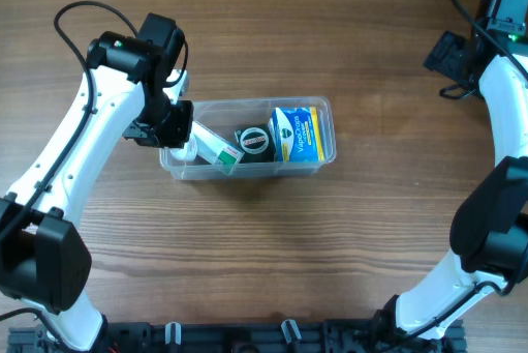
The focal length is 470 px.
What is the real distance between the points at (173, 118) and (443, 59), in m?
0.462
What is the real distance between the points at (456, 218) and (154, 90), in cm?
38.2
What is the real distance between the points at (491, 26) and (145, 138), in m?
0.507
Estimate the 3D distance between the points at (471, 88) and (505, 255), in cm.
37.3
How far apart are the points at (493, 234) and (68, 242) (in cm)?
42.5
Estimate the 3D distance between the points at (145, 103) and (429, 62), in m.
0.529
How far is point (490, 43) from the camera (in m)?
0.604
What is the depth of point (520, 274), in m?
0.509
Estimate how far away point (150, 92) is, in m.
0.562
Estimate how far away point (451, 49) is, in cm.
77.7
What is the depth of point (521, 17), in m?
0.639
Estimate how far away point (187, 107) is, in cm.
70.2
